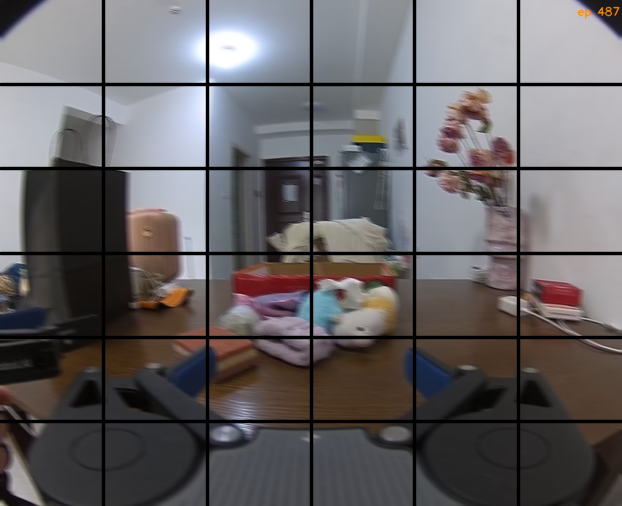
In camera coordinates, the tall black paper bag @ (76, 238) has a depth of 38 centimetres.
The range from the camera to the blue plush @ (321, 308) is 42 centimetres.
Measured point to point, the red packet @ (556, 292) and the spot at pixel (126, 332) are 85 centimetres apart.
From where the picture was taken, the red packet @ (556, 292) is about 44 centimetres away.
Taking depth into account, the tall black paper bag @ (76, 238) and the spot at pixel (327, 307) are 46 centimetres apart.
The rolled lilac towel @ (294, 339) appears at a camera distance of 35 centimetres.
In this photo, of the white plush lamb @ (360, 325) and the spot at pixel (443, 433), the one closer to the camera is the spot at pixel (443, 433).
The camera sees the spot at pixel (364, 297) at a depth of 44 centimetres.
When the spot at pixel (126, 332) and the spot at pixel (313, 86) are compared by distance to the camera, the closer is the spot at pixel (126, 332).
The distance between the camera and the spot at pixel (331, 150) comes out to 469 centimetres.
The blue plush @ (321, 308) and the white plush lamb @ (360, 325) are 6 centimetres apart.
